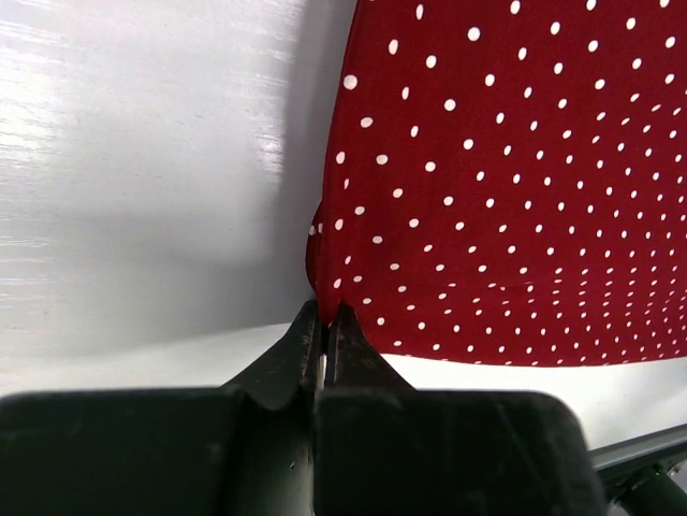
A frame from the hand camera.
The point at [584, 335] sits 8.8 inches from the camera.
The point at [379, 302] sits 6.0 inches from the camera.
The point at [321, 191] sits 4.7 inches from the camera.
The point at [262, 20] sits 3.6 inches from the camera.
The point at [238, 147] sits 4.1 inches from the camera.
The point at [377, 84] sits 4.3 inches from the camera.
